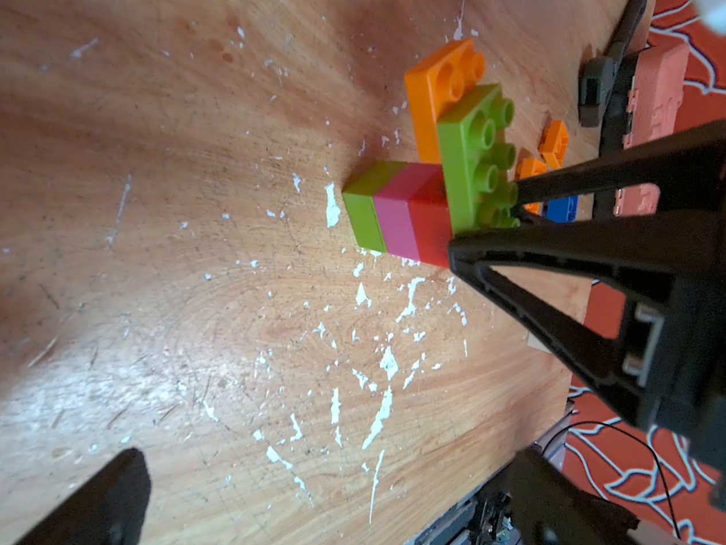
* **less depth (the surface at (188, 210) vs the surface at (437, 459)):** The surface at (188, 210).
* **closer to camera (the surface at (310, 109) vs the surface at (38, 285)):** The surface at (38, 285).
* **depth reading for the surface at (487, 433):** 42 centimeters.
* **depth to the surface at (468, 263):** 17 centimeters.
